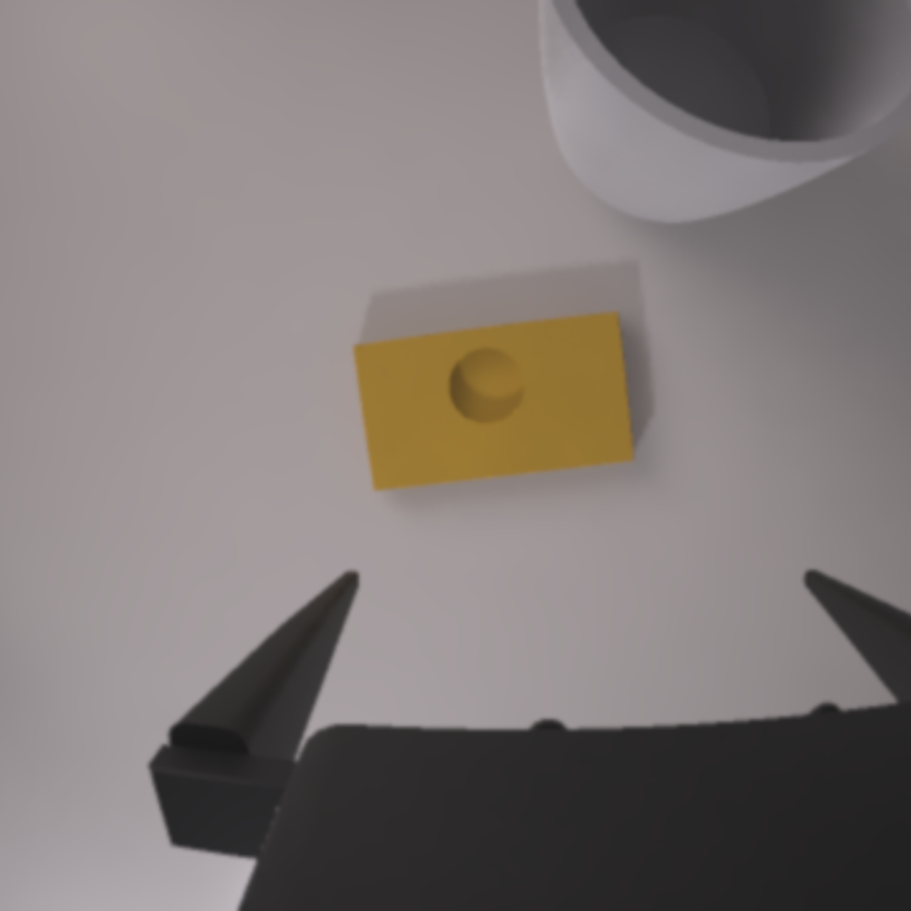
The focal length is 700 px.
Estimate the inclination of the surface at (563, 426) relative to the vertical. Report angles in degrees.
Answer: 90
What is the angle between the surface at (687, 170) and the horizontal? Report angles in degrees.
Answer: 89
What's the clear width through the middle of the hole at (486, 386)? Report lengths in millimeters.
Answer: 27
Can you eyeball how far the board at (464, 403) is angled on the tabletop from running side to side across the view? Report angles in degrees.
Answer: 8
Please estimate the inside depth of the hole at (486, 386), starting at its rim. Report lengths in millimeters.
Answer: 4
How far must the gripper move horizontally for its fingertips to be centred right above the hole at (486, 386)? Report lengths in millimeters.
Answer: 50
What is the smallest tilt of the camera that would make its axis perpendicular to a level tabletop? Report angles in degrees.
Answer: 11
